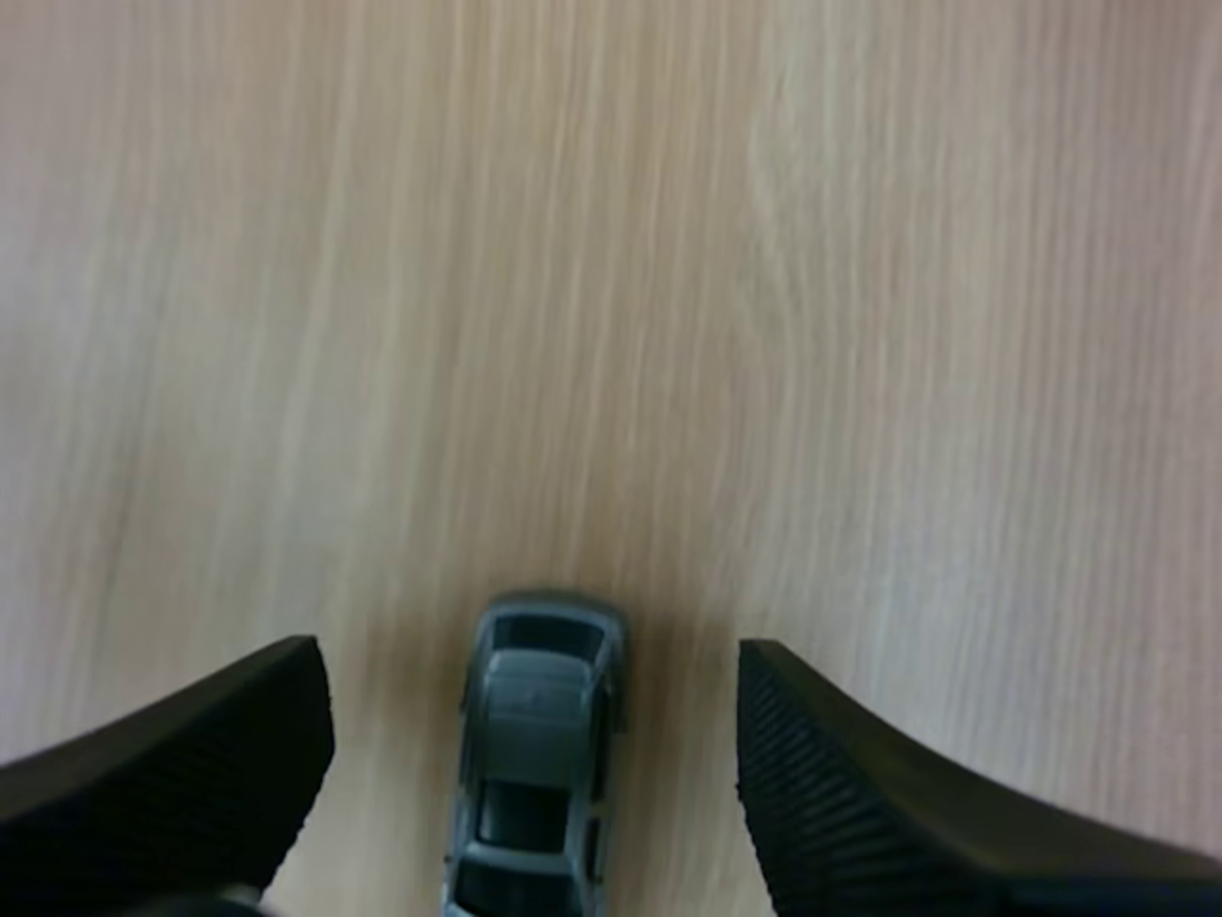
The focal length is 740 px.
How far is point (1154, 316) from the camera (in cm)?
13.5
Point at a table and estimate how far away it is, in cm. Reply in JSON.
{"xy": [802, 287], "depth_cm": 13.6}
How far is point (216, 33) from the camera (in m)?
0.139
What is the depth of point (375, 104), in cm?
13.8
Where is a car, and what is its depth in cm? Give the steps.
Position in the image: (531, 774)
Edge pixels: (460, 750), (608, 765)
Span in the image = sqrt((608 - 460)^2 + (765 - 750)^2) = 149 px
True span ≈ 2.3 cm
Depth = focal length * true span / span in the image = 740 * 2.3 / 149 = 11.4 cm
